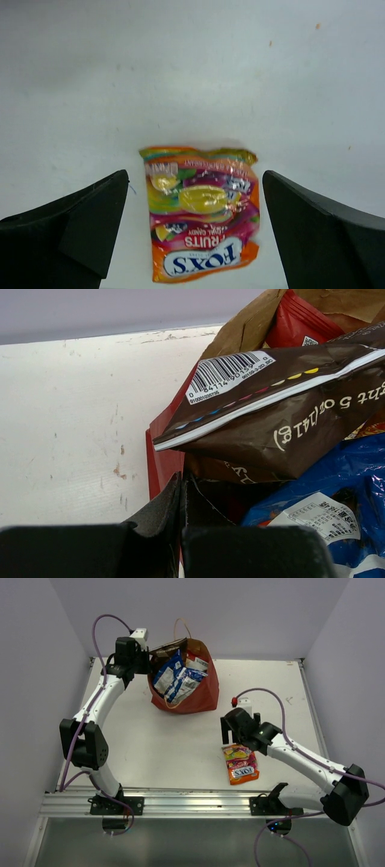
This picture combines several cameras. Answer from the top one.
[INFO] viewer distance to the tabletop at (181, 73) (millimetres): 261
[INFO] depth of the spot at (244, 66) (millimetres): 266
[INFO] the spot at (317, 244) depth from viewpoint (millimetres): 83
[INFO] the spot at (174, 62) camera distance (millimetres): 259
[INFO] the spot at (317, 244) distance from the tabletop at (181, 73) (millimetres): 221
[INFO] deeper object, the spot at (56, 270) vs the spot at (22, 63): spot at (22, 63)
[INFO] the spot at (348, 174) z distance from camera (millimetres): 293
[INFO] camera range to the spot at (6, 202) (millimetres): 265
